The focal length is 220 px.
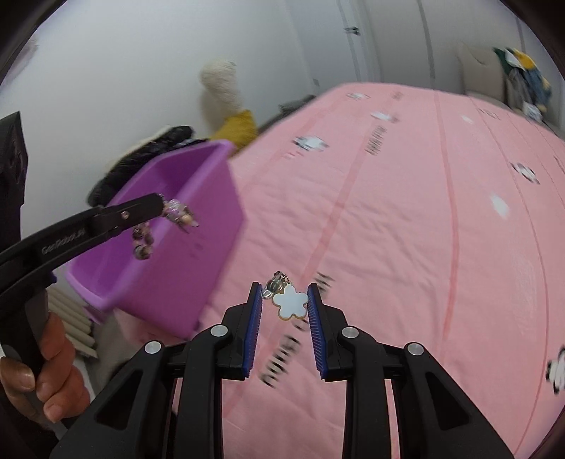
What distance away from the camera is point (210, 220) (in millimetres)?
351

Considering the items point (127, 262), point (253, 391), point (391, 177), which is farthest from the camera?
point (391, 177)

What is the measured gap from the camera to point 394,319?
10.57 inches

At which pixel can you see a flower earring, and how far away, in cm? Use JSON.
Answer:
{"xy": [290, 305], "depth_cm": 11.3}

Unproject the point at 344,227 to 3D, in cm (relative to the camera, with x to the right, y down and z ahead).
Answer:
(11.6, -2.5, 40.0)

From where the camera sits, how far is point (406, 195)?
1.334 feet

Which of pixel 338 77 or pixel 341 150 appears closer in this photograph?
pixel 341 150

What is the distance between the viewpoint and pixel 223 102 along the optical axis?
4.560 ft

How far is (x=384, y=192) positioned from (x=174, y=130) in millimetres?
1248

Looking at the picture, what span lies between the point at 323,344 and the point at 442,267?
33.2cm

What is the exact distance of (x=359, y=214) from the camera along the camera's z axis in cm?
41.0

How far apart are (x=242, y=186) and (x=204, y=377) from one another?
0.562 metres

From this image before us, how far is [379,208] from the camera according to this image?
407 millimetres

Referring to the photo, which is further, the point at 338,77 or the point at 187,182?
the point at 338,77

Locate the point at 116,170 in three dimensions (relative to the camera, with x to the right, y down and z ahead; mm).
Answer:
(-942, -393, 898)

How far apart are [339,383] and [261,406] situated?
0.112 m

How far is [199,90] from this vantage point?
56.48 inches

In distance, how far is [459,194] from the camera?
367 mm
